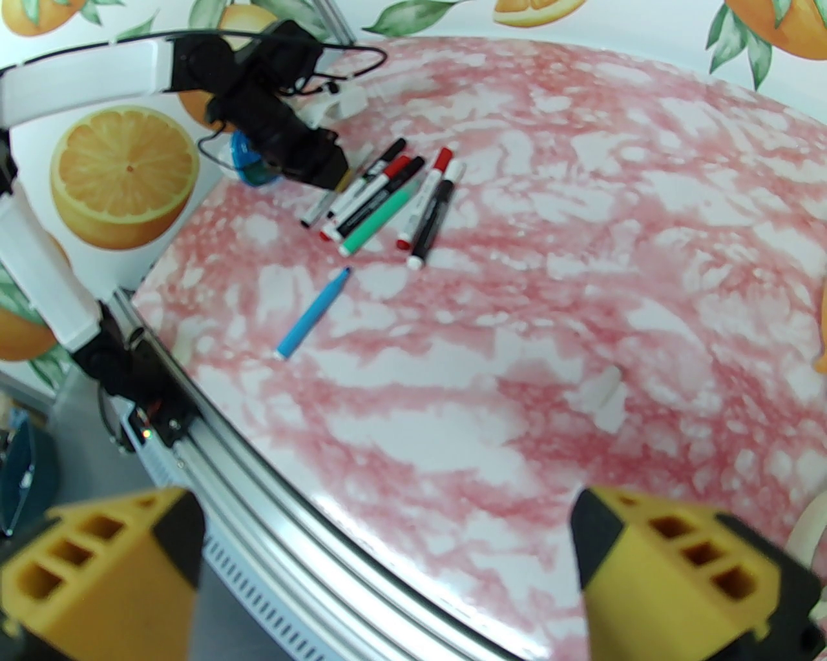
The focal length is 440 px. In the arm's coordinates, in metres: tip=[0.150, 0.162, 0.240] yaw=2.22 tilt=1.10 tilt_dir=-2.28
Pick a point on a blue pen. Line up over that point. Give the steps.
Blue pen: at (300, 331)
Where the gripper would land: (518, 539)
Gap right in the picture ≈ -0.195 m
Gap up in the picture ≈ 0.217 m
Picture right, in the arm's axes = (cos(yaw), sin(yaw)) = (cos(2.22), sin(2.22)) = (-0.605, 0.797)
Picture up, in the arm's axes = (-sin(yaw), cos(yaw)) = (-0.797, -0.605)
Move = gap right × picture right + gap up × picture up = -0.195 × (-0.605, 0.797) + 0.217 × (-0.797, -0.605) = (-0.055, -0.287) m
New position = tip + move = (0.150, 0.162) + (-0.055, -0.287) = (0.095, -0.125) m
Length of the move = √((-0.055)² + (-0.287)²) = 0.292 m
Lined up to begin with (within 0.02 m)? 0.292 ≥ 0.02, so no
